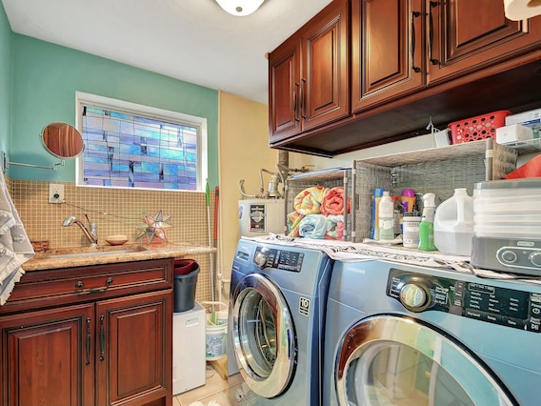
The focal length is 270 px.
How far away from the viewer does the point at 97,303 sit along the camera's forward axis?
1.33 m

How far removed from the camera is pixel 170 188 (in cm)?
234

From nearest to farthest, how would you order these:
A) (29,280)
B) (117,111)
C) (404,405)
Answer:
(404,405) < (29,280) < (117,111)

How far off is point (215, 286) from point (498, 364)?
215 centimetres

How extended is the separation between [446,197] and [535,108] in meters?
0.48

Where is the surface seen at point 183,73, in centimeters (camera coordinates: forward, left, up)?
(220, 74, 109)

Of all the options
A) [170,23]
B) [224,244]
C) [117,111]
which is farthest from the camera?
[224,244]

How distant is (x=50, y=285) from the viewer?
122 centimetres

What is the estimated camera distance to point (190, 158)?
248 cm

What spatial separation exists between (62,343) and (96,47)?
1.90 meters

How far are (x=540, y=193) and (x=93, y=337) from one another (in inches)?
72.8

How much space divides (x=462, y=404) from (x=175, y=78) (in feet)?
8.53

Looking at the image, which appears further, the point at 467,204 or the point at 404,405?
the point at 467,204

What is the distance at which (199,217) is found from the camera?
7.79 feet

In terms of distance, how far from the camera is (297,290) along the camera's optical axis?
1096 mm

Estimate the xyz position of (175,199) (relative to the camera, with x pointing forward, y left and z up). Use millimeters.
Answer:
(2253, 822, 29)

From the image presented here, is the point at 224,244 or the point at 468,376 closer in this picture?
the point at 468,376

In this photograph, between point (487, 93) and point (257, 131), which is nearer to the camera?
point (487, 93)

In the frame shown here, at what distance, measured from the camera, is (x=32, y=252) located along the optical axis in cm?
119

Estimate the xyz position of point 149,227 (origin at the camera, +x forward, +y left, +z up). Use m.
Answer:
(1.98, 0.93, -0.19)

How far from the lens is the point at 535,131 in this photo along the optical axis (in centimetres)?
102

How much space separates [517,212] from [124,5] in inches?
79.2

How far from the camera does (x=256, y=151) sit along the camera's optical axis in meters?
2.76
